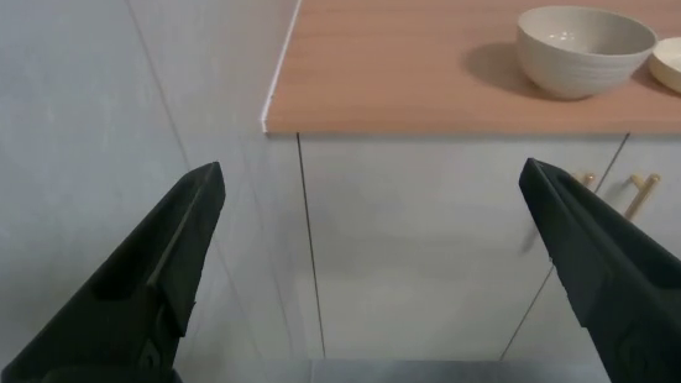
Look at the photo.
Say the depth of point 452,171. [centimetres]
51.2 cm
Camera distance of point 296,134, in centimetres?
47.5 cm
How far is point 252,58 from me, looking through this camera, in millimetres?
415 mm
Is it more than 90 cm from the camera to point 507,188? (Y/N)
N
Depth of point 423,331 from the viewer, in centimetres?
82.9 cm
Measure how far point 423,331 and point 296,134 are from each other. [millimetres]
550 mm
